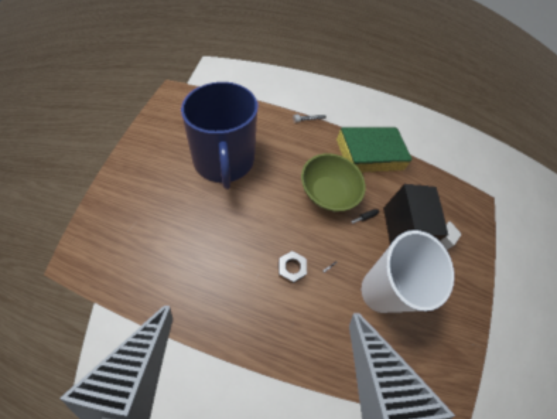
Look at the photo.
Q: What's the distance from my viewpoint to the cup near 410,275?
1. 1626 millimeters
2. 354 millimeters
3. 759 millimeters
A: 2.
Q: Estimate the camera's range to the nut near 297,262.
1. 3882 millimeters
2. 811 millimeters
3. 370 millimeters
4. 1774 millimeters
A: 3.
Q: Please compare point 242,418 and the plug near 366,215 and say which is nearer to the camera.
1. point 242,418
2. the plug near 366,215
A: 1.
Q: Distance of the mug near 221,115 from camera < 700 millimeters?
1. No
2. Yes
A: 2.
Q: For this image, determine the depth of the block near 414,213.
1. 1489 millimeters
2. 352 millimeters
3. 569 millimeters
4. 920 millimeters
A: 2.
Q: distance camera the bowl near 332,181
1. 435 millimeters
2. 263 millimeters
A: 1.
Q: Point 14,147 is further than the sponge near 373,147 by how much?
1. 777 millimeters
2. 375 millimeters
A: 1.
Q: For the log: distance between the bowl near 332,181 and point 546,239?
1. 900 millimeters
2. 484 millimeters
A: 2.
